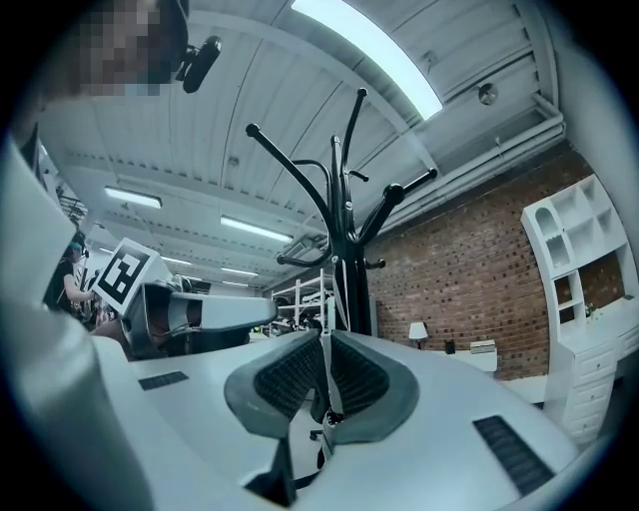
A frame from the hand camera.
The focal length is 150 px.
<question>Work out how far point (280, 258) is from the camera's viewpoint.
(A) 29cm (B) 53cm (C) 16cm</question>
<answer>A</answer>
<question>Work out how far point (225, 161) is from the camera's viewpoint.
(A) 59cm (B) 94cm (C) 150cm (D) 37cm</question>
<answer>C</answer>
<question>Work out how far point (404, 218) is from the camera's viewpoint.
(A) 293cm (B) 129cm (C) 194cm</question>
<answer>C</answer>
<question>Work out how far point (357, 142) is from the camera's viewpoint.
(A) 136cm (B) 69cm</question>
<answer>A</answer>
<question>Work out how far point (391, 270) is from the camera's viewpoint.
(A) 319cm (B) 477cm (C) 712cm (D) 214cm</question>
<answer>D</answer>
